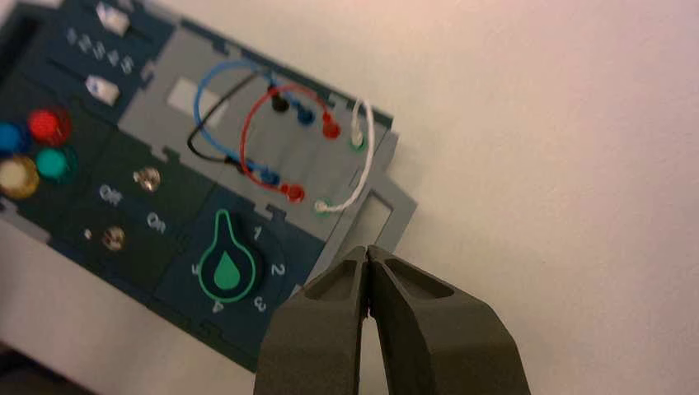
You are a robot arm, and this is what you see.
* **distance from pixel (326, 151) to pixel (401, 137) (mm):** 114
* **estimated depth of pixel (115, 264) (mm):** 270
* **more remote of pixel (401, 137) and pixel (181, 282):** pixel (401, 137)
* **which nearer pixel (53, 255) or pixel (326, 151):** pixel (326, 151)
